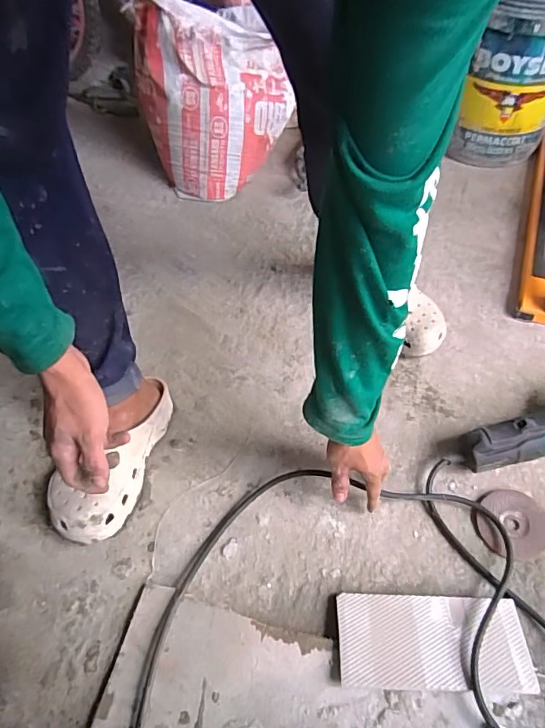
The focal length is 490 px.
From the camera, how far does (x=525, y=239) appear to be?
1009 millimetres

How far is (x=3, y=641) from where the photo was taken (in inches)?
22.73

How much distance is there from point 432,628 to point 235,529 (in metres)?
0.277

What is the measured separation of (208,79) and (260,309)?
475mm

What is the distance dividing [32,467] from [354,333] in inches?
21.06

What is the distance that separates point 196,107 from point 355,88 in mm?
833

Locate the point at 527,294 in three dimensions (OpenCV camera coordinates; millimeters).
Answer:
(458, -118, 894)

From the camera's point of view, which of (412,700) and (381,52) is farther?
(412,700)

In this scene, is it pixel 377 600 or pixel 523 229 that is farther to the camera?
pixel 523 229

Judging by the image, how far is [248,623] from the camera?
1.877 feet

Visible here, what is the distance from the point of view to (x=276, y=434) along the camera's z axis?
29.86 inches

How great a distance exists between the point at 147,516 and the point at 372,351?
15.90 inches

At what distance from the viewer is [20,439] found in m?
0.753

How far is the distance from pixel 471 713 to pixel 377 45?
24.73 inches

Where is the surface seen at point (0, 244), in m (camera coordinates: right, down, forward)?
(-0.213, -0.090, 0.404)

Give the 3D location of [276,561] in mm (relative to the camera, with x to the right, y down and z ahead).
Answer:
(6, 265, 629)

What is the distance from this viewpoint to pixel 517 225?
106.1 cm

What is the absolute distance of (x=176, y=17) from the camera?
3.167ft

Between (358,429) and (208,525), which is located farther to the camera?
(208,525)

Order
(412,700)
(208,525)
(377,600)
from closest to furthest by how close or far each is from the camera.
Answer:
(412,700) → (377,600) → (208,525)

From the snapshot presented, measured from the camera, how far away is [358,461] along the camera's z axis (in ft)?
1.884

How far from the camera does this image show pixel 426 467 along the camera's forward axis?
0.707 meters

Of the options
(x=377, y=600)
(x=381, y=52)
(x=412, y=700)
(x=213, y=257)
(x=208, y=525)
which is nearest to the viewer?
(x=381, y=52)
